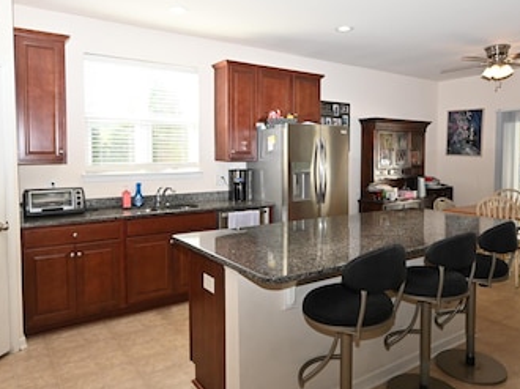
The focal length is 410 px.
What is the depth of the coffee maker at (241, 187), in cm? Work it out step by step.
Opposite edges: (240, 168), (240, 202)
Real span ≈ 39.7 cm
Span in the image = 202 - 168 = 34 px
Distance from the camera = focal length · real span / span in the image = 410 · 39.7 / 34 = 478.7 cm
